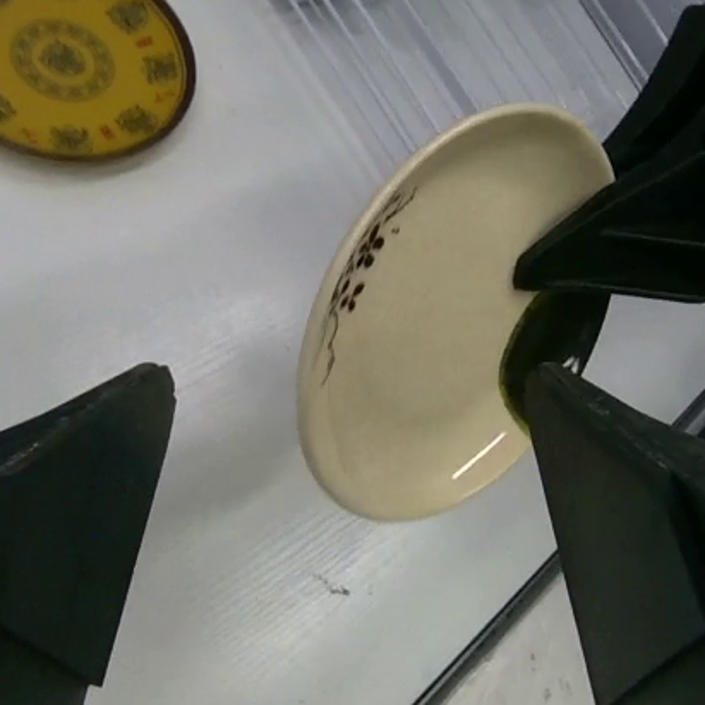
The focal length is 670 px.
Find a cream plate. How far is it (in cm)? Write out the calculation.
Pixel: (427, 311)
Endpoints: (376, 521), (503, 107)
Apparent size = √((503 - 376)² + (521 - 107)²) = 433 px
Real size ≈ 13.9 cm
Distance from the camera = focal length × real size / apparent size = 670 × 13.9 / 433 = 21.5 cm
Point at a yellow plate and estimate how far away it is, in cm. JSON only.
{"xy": [47, 48], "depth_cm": 37.7}
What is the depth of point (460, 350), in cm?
24.5
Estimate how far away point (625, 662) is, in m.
0.10
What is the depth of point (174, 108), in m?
0.39
